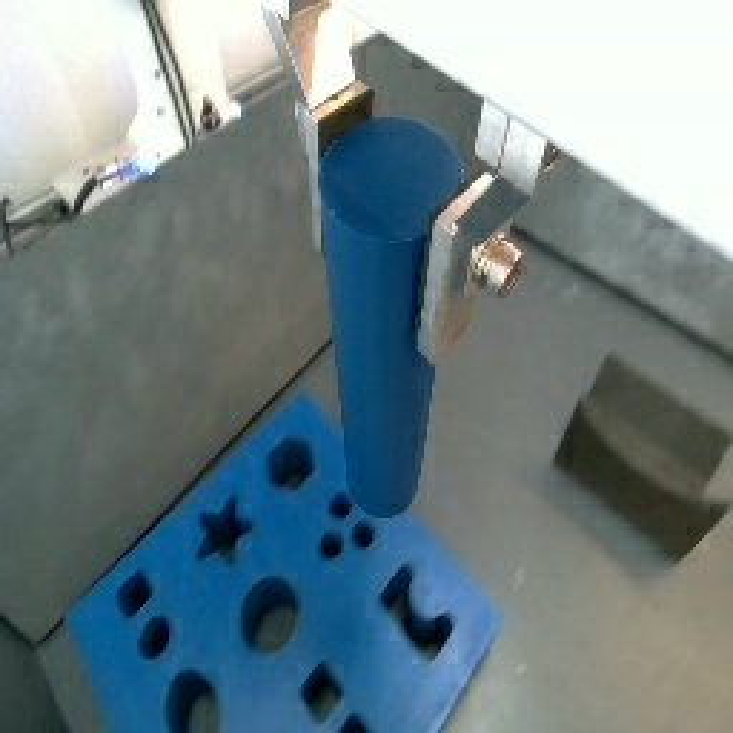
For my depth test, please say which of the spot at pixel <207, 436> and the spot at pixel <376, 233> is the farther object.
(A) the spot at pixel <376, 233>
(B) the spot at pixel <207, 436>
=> B
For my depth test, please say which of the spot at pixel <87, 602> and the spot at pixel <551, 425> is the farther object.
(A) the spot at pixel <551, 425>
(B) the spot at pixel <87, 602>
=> A
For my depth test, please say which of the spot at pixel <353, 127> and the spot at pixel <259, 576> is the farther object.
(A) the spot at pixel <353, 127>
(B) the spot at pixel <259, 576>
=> B
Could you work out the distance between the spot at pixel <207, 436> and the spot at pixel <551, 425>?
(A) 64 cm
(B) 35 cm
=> B
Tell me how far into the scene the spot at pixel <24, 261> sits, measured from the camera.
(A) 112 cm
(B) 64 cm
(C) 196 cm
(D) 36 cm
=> D
